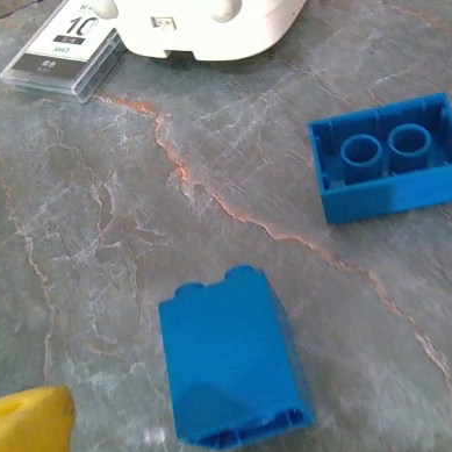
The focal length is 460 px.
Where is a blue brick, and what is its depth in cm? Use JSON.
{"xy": [231, 358], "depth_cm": 11.7}
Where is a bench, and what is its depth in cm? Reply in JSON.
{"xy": [69, 253], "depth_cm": 18.5}
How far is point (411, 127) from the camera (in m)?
0.15
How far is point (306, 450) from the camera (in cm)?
13.1
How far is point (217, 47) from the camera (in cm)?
19.6
